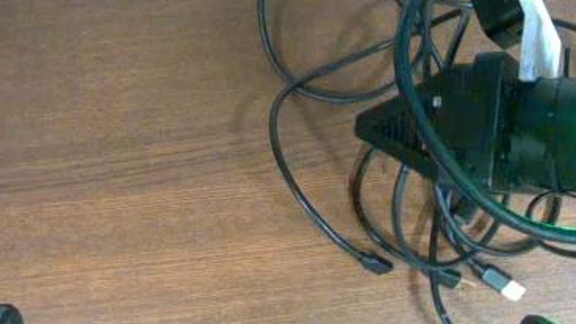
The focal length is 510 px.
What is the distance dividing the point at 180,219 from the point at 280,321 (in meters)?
0.108

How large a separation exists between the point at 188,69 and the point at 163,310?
19.3 centimetres

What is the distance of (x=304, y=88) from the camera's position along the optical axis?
0.420 m

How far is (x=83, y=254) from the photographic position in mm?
384

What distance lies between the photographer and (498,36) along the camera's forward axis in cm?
27.7

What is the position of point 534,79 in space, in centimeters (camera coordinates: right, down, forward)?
(12.5, -4.2, 25.9)

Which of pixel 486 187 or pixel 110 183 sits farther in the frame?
pixel 110 183

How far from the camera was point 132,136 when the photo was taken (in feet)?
1.332

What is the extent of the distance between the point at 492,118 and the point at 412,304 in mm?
195

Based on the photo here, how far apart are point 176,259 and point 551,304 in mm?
292

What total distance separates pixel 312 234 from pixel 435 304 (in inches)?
4.15

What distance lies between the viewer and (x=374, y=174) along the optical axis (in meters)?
0.410

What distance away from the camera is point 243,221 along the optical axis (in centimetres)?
39.6

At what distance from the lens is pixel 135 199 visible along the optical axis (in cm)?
39.5

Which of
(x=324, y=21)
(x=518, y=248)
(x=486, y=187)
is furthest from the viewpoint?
(x=324, y=21)

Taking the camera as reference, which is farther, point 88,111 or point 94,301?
point 88,111

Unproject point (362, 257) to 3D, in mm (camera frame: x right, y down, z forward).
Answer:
(57, 73, 390)

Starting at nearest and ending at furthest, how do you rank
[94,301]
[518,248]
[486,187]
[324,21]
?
1. [486,187]
2. [94,301]
3. [518,248]
4. [324,21]

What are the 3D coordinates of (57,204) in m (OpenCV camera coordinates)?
(-0.179, 0.033, 0.391)

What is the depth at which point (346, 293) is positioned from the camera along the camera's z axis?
38.8cm

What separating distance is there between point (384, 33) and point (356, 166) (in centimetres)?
12.1

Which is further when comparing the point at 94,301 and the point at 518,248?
the point at 518,248

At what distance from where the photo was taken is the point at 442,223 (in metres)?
0.400
